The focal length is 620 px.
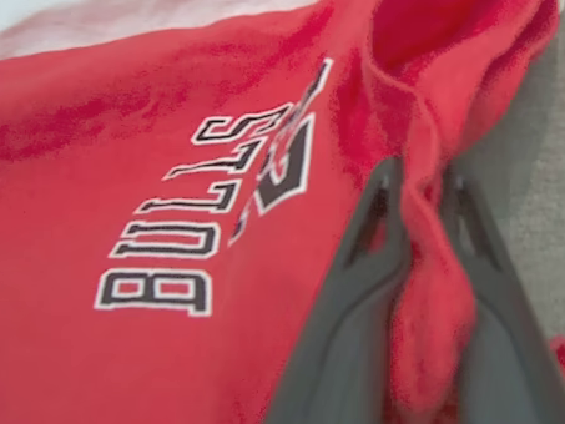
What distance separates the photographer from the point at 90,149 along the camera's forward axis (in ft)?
0.569

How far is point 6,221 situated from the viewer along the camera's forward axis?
0.170m

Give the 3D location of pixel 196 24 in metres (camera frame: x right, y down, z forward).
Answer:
(-0.024, -0.053, 0.177)

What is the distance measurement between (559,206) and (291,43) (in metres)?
0.079

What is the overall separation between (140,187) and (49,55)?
0.059 metres

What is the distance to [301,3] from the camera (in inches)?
6.55

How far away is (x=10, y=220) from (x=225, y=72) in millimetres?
63

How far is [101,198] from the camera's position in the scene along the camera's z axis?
162 mm

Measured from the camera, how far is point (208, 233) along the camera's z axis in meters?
0.140

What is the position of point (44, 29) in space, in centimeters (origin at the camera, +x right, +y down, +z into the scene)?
(-6.9, -5.5, 19.5)

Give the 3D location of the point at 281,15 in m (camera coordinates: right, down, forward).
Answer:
(-0.001, -0.053, 0.165)

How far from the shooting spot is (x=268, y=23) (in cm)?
16.3

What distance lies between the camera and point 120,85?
0.555 ft

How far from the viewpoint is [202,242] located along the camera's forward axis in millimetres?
139

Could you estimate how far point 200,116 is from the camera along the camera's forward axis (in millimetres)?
165
